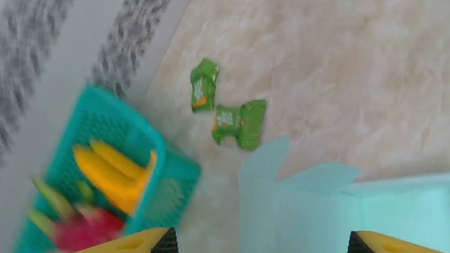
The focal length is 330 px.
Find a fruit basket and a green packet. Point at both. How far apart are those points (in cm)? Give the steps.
Fruit basket: at (101, 117), depth ≈ 55.0 cm
Green packet: at (204, 75), depth ≈ 49.2 cm
Gap in the image plane ≈ 19.2 cm
Depth gap = 55.0 − 49.2 = 5.8 cm
Distance = √(gap in the image plane² + depth gap²) = √(19.2² + 5.8²) = 20.1 cm
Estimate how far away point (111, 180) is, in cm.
47.6
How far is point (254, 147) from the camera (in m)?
0.421
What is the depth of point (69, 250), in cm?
43.5
